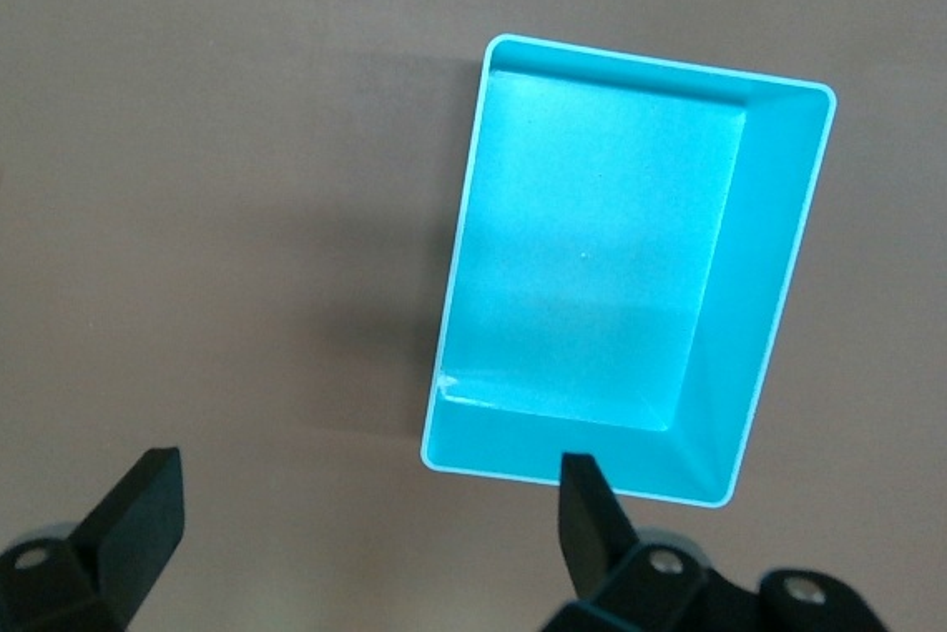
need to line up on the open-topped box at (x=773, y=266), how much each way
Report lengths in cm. right 27.3 cm, up 0.1 cm
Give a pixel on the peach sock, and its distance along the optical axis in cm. not in frame
